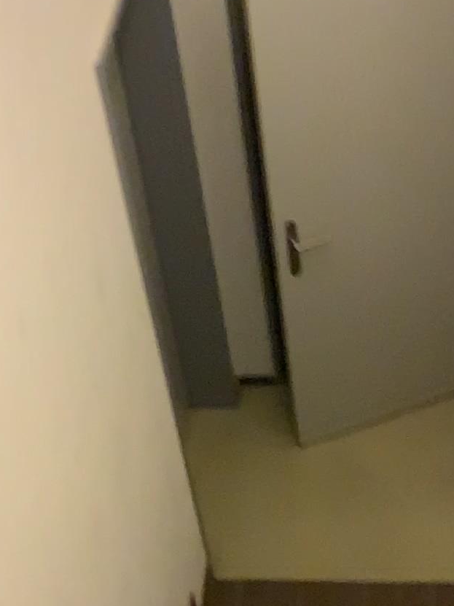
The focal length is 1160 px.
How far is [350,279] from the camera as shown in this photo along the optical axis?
4.18 metres

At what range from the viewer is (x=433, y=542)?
425cm

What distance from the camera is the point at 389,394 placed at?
15.1 feet

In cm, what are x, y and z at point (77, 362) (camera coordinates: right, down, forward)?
(-32, 12, 245)

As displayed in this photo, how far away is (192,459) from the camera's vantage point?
4.64m

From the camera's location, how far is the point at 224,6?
387 centimetres

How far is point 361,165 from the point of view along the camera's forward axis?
3916 mm

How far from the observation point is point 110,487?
265 cm

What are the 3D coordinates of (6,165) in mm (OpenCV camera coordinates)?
(-398, -249, 2101)

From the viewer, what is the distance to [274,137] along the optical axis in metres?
3.78

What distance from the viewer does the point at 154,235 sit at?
424 centimetres

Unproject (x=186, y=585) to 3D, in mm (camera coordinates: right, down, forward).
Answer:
(-115, 833, 3373)
